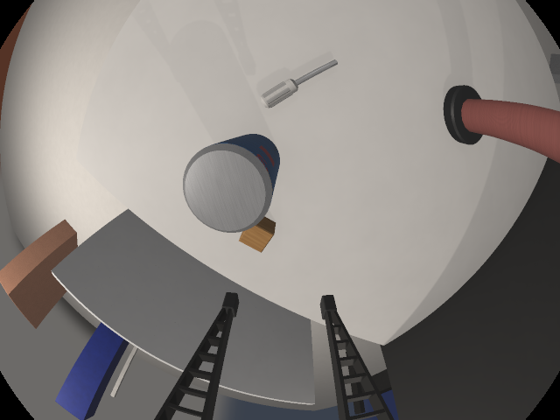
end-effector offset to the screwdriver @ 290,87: Right 1.0cm, then up 15.9cm, then forward 12.8cm
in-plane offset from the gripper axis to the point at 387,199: Right 14.7cm, then up 2.6cm
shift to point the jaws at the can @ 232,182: Left 3.1cm, then up 7.9cm
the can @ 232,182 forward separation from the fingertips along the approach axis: 2.6cm
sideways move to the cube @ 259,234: Left 2.7cm
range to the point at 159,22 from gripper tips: 37.1cm
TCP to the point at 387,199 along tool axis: 14.4cm
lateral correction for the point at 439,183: Right 24.1cm
